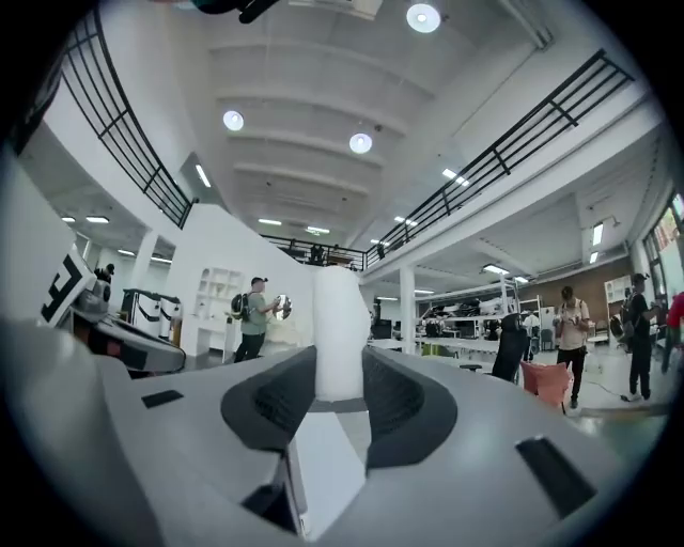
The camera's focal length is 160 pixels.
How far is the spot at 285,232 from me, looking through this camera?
839.8 cm
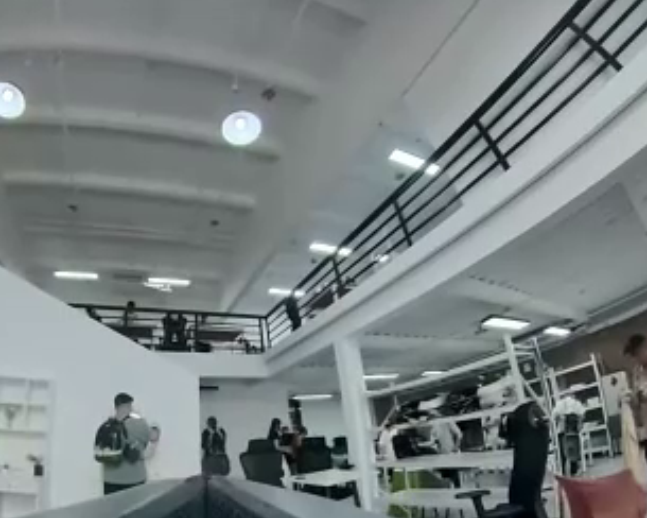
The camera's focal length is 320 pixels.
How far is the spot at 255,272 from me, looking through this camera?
671.6 cm
